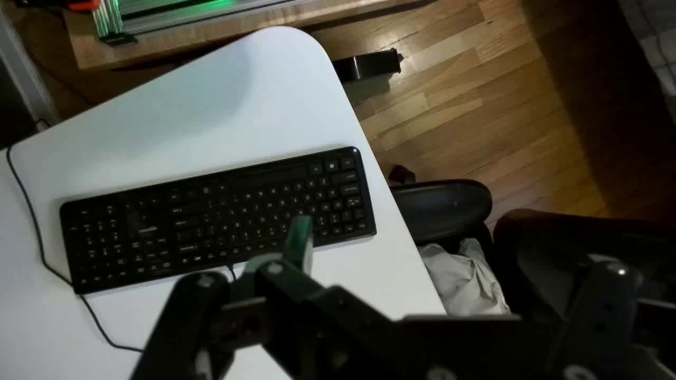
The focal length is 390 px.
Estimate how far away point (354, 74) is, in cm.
126.3
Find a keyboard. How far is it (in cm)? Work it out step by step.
Pixel: (210, 216)
Edge pixels: (65, 250), (368, 189)
Size in the image = sqrt((368 - 65)^2 + (250 - 189)^2) = 309 px
Physical size ≈ 45.1 cm
Depth = focal length * physical size / size in the image = 390 * 45.1 / 309 = 56.9 cm
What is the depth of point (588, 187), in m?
1.426
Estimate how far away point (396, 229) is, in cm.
60.1
